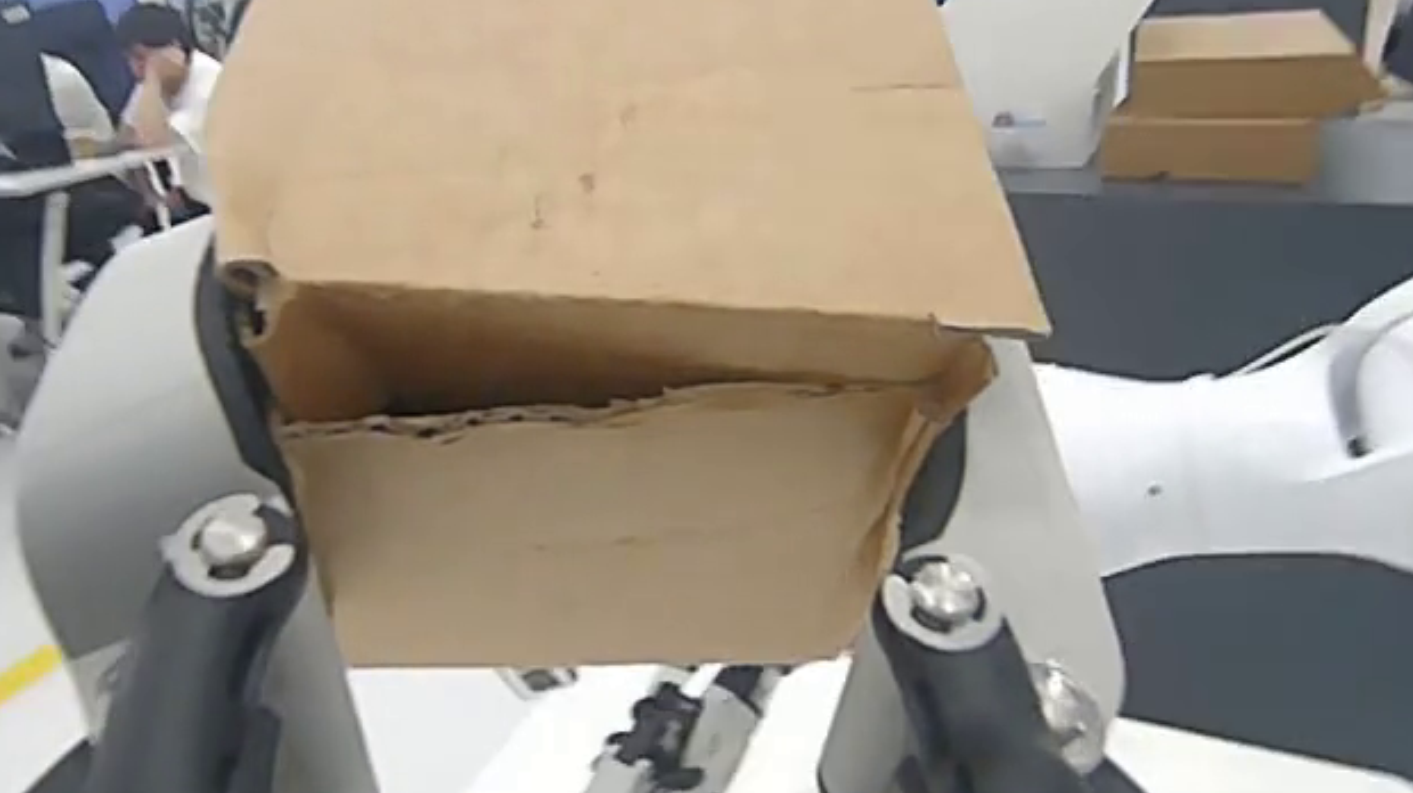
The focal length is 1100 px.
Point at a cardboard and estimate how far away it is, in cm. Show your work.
Location: (621, 254)
Endpoints: (224, 264), (1024, 264)
Size in the image = 1024 - 224 = 800 px
Actual size ≈ 7.6 cm
Distance from the camera = focal length × actual size / size in the image = 1100 × 7.6 / 800 = 10.4 cm
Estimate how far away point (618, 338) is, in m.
0.104
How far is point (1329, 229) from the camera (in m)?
1.071
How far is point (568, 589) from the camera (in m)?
0.127
